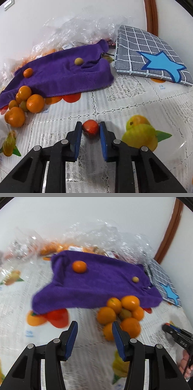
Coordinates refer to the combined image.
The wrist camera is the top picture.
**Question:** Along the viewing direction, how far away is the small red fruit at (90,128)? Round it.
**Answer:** Close to 11 centimeters.

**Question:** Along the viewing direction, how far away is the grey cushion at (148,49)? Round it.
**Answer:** Close to 25 centimeters.

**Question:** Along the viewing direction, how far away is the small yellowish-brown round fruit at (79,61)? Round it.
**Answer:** Close to 24 centimeters.

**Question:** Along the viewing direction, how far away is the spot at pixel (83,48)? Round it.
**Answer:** Close to 30 centimeters.

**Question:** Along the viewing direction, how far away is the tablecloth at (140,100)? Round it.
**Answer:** Close to 15 centimeters.

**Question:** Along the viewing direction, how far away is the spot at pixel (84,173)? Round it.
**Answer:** Close to 8 centimeters.

